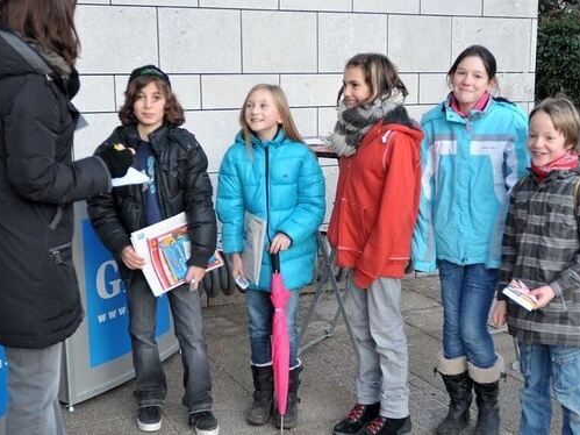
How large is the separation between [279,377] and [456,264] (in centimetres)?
94

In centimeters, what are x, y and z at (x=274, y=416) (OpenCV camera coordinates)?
(-7, 97, 360)

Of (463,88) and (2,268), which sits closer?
(2,268)

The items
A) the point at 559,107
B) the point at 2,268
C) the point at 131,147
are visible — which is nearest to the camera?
the point at 2,268

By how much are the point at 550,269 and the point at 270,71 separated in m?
3.24

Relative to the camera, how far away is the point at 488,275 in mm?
3219

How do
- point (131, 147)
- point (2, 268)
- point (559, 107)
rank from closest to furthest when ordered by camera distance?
point (2, 268) < point (559, 107) < point (131, 147)

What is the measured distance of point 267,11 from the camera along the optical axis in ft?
17.8

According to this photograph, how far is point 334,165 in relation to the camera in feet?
19.2

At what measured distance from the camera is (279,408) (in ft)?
11.2

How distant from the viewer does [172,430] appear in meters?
3.55

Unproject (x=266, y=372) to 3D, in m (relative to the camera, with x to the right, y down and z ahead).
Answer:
(-0.11, 0.76, 3.63)

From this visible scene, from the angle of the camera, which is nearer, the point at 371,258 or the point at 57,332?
the point at 57,332

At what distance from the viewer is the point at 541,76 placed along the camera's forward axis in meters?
16.2

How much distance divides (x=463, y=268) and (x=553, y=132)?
78 centimetres

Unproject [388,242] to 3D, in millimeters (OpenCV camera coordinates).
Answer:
(415, 105, 3099)

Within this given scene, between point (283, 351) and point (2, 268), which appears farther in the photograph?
point (283, 351)

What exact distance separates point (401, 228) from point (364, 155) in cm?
35

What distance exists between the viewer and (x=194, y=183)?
132 inches

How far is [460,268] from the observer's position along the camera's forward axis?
328 centimetres

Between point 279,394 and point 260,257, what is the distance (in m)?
0.63

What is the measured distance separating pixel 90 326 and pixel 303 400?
1.16 meters

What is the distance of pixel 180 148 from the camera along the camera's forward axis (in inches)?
131
